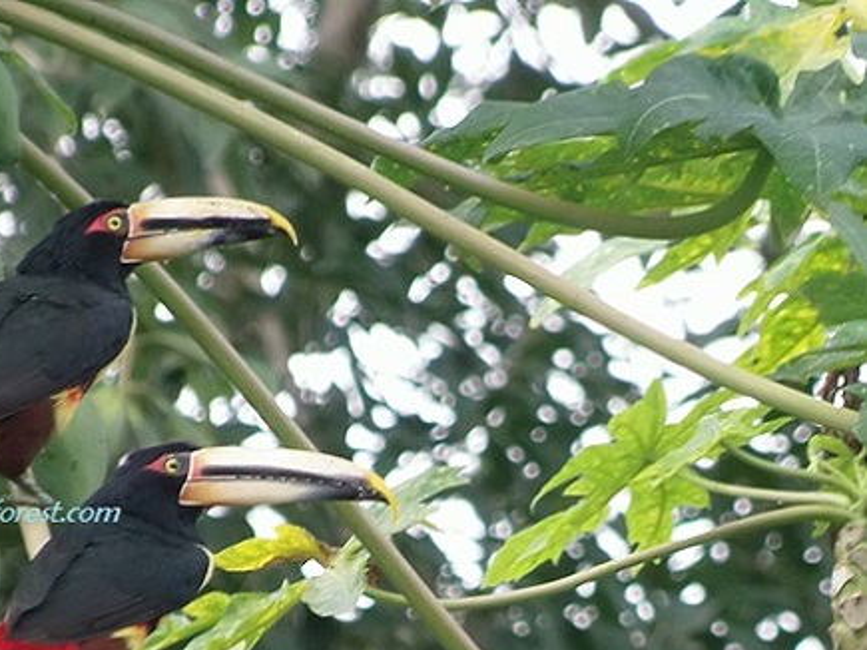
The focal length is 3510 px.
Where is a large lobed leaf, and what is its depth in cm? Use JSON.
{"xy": [634, 475], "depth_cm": 276.3}
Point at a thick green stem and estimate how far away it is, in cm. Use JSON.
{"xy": [634, 557], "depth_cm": 253.2}
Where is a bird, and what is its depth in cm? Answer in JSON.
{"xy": [34, 339], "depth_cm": 209.5}
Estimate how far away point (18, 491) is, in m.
2.229
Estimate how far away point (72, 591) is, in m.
2.030
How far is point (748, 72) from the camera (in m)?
2.386
